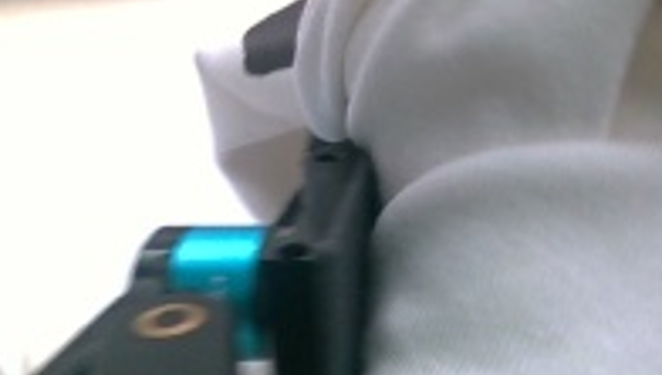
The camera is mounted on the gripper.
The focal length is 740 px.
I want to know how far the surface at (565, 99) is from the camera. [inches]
3.1 in

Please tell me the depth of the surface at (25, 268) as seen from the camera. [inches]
9.8 in

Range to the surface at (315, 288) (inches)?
3.0 in

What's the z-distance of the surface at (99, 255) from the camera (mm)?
261 mm

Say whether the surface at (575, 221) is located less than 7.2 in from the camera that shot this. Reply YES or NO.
YES

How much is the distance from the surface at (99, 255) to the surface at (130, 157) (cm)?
6.3 cm

